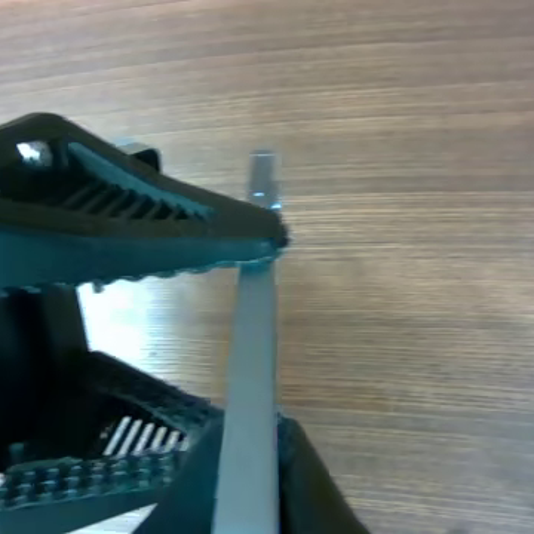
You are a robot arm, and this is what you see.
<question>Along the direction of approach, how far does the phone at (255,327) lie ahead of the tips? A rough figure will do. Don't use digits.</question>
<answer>One centimetre.</answer>
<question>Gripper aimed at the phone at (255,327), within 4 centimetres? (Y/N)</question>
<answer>Y.</answer>
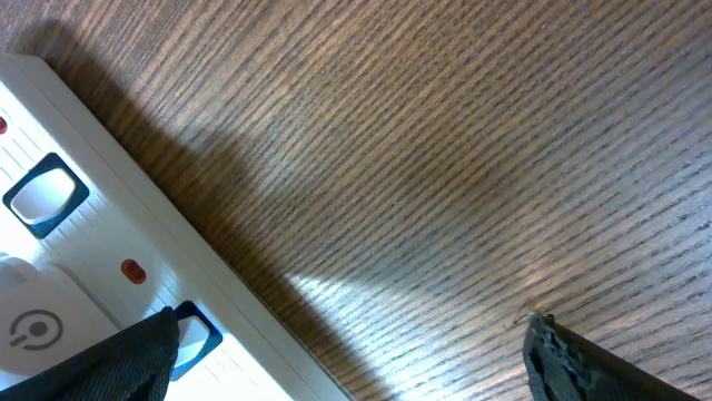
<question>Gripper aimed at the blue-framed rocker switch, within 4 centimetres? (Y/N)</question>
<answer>N.</answer>
